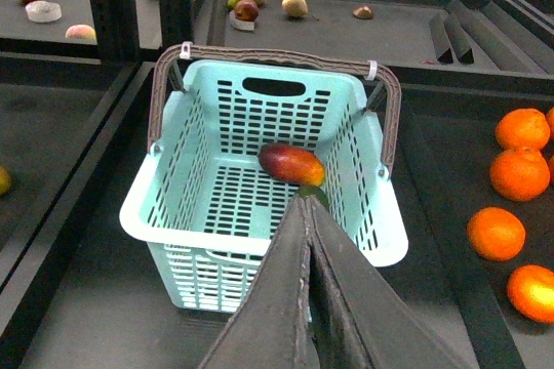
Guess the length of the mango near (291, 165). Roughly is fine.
118 millimetres.

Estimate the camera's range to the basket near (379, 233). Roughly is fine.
440 millimetres.

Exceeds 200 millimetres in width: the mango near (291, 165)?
Nope.

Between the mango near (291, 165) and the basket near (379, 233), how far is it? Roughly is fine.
276 millimetres.

